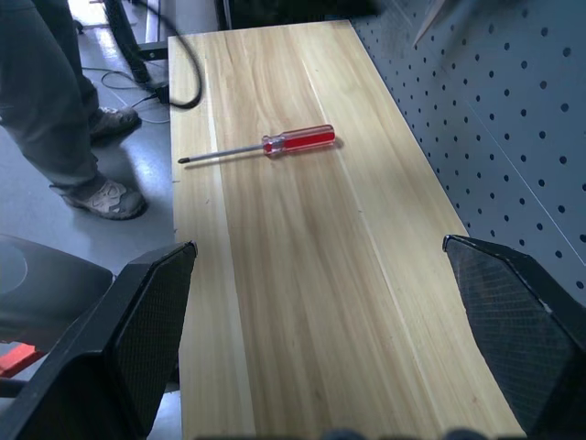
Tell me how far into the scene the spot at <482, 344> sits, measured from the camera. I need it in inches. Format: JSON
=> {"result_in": 3.4}
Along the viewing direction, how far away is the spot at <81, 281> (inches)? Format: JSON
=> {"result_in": 14.0}
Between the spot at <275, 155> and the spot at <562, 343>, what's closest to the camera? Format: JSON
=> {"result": "spot at <562, 343>"}
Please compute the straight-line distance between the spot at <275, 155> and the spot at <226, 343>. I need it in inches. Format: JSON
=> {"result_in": 8.6}
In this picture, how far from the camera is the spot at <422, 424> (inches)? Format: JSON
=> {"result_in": 10.9}
